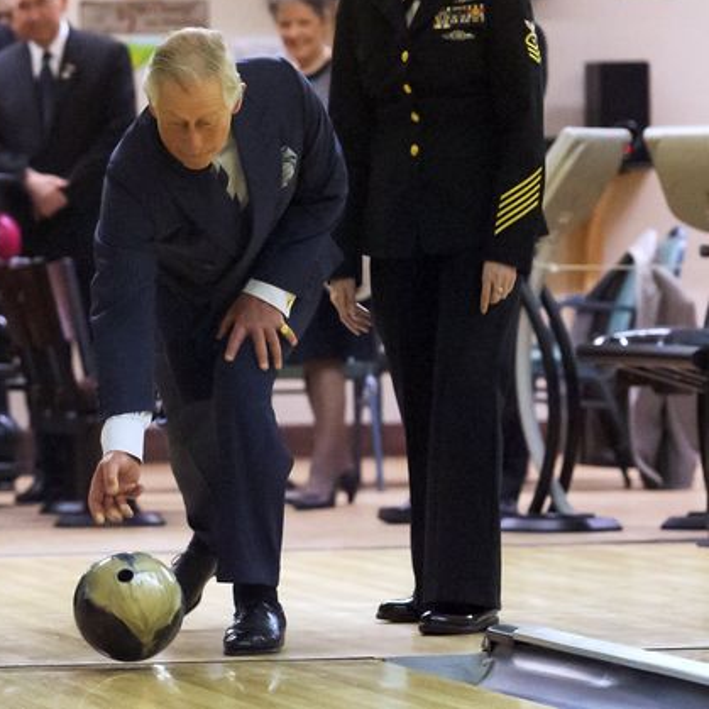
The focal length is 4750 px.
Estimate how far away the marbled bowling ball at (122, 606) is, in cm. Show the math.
Endpoints: (72, 606), (184, 606)
Real size ~ 18.9 cm
Size in the image = 184 - 72 = 112 px
Depth = focal length * real size / size in the image = 4750 * 18.9 / 112 = 801.6 cm
